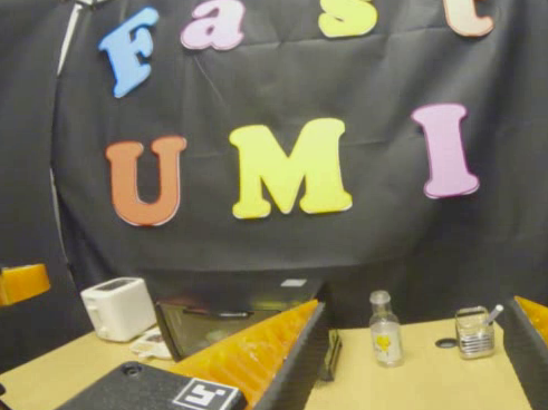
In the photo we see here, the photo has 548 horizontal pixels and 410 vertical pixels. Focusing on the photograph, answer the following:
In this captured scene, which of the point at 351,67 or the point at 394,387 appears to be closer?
the point at 394,387

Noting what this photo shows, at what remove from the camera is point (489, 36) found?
88.1cm

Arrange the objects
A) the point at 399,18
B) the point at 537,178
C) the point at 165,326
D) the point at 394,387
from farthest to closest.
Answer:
the point at 399,18, the point at 537,178, the point at 165,326, the point at 394,387

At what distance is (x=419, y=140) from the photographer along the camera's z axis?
954mm

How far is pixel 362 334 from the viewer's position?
867 mm

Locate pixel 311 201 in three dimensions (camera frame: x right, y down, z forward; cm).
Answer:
(11.0, -1.3, 104.3)

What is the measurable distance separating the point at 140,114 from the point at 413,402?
1.20 metres

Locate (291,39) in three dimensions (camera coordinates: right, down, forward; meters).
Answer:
(0.022, -0.596, 1.058)

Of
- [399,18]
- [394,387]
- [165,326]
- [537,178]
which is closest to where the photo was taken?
[394,387]

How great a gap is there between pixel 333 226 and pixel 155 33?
3.294 ft

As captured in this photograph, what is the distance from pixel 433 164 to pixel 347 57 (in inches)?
18.30

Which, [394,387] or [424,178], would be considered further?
[424,178]

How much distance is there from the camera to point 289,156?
106.0 centimetres

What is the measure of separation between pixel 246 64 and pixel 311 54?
0.22m

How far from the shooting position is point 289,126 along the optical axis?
3.485 feet

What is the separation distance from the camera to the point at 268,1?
107.6 centimetres

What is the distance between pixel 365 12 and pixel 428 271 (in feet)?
3.14

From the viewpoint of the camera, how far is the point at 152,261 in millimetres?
1175

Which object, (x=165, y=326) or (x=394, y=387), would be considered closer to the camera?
(x=394, y=387)

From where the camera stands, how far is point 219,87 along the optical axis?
1115mm

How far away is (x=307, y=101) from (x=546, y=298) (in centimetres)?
103.0

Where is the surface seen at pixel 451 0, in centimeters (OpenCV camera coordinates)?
(53.4, -78.3, 91.1)

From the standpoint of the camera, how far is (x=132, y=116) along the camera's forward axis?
1.17 m
